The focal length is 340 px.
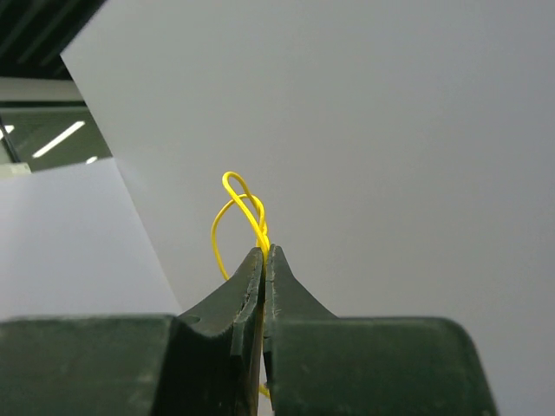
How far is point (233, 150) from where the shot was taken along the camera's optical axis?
0.658m

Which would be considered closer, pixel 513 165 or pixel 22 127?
pixel 513 165

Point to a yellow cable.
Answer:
(236,198)

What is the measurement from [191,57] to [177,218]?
356 millimetres

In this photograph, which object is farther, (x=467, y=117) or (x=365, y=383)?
(x=467, y=117)

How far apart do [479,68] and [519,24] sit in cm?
5.8

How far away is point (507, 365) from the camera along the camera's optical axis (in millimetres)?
555

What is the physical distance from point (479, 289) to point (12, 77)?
285.9 cm

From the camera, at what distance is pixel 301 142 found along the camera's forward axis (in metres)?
0.585

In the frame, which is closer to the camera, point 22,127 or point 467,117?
point 467,117

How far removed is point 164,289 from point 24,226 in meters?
0.343

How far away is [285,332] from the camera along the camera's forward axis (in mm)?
33

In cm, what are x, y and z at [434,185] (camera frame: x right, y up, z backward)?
(23.7, 3.9, -51.8)

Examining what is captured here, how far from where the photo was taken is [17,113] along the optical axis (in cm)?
235.2

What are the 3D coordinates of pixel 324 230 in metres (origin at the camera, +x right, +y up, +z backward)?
(0.083, -0.036, -0.629)

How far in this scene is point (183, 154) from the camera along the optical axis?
0.724 metres

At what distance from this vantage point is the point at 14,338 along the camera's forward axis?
0.108ft

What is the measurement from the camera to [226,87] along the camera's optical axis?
0.619 metres
